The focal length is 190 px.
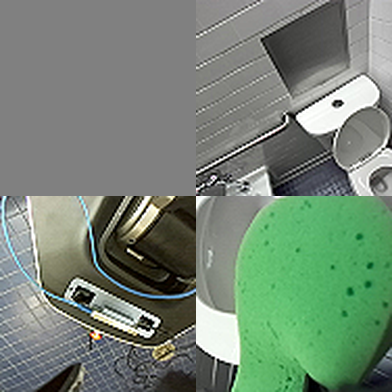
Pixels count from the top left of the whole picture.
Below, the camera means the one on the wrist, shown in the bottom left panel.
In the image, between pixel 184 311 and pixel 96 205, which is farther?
pixel 184 311

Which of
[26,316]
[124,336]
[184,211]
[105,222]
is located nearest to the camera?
[184,211]

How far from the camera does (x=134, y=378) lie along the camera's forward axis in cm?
96.1

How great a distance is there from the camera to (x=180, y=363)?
38.51 inches

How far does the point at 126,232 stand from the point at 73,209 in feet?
0.331

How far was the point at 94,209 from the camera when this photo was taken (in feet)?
1.076

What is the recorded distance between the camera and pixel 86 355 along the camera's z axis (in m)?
0.853

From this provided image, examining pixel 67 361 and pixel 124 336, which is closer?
pixel 124 336

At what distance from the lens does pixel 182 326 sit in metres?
0.441

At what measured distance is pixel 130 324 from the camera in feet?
1.233

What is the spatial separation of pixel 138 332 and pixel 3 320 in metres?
0.543

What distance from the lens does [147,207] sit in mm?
258

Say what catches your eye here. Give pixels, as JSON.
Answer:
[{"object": "blue cable", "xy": [109, 276]}]

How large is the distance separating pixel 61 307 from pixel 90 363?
0.597 meters

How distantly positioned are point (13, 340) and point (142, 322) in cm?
57.5

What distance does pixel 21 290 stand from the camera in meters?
0.687

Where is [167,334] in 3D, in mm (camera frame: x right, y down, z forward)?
(168, 98, 438)

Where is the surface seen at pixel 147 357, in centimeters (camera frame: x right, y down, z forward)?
(24.9, 32.3, 92.4)
